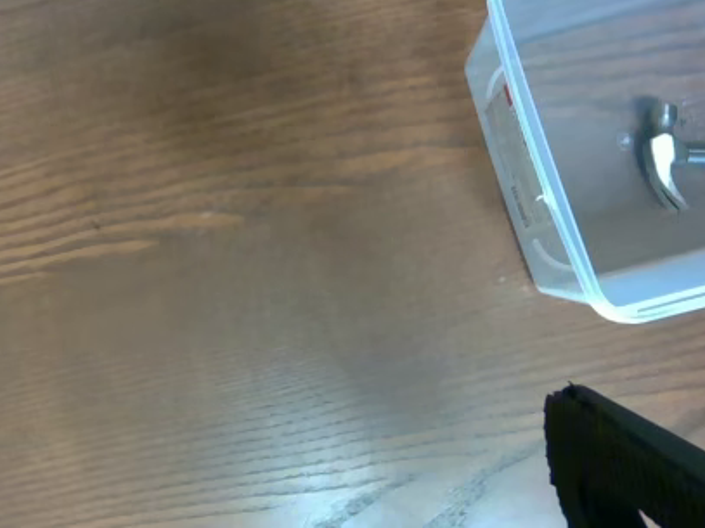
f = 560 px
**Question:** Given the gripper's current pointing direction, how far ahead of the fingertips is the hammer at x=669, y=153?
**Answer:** Estimated 26.8 centimetres.

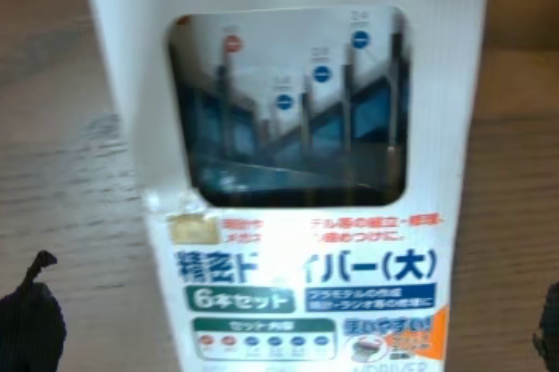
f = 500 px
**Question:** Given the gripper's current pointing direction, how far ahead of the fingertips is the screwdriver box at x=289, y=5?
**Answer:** Estimated 2.4 centimetres.

